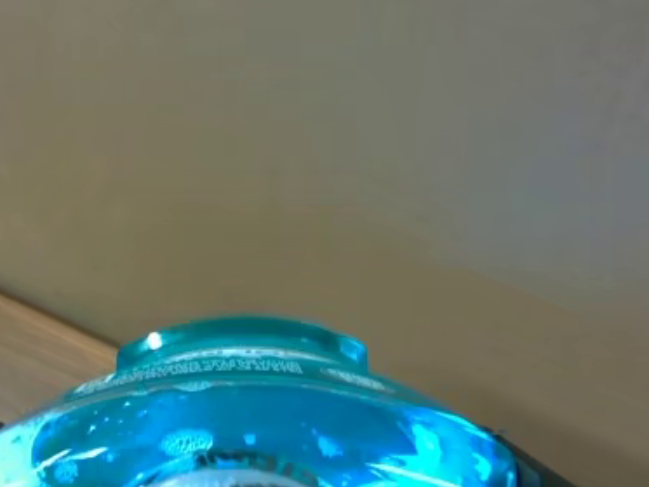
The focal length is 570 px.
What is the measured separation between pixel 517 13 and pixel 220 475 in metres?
0.18

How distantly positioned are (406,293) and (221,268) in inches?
4.17

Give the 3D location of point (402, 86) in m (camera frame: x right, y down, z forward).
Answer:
(0.029, -0.060, 0.221)

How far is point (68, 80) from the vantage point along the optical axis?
288 mm

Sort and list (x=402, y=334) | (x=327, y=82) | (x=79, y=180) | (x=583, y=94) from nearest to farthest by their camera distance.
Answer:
(x=583, y=94) → (x=327, y=82) → (x=402, y=334) → (x=79, y=180)

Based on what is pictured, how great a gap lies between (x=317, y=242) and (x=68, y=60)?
0.531 feet

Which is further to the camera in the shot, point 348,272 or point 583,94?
point 348,272

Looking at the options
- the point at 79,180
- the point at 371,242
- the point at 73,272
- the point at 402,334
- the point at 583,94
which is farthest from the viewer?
the point at 73,272

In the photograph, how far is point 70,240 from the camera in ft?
1.20

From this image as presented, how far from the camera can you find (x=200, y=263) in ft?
1.06

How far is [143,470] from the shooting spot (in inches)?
2.50

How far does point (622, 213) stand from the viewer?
21.5 cm

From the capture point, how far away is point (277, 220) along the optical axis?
281 millimetres

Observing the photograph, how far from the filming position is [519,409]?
282 mm

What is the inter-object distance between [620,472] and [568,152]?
0.520 feet

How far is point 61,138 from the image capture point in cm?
31.4

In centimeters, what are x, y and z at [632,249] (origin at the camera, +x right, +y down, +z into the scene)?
(10.9, 0.2, 22.0)

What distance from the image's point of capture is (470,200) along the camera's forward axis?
23.5 cm

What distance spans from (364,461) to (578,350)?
208 mm

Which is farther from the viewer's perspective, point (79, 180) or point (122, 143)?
point (79, 180)

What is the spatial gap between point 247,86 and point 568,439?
219mm

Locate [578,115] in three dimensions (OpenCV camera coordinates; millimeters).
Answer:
(84, -43, 203)
